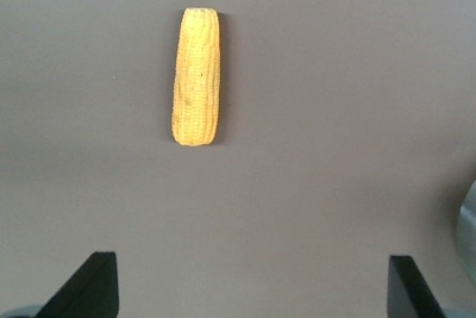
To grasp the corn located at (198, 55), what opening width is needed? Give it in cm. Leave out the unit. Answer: 4.8
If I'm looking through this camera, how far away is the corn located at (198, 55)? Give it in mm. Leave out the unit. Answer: 494
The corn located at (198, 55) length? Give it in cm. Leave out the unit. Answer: 15.2
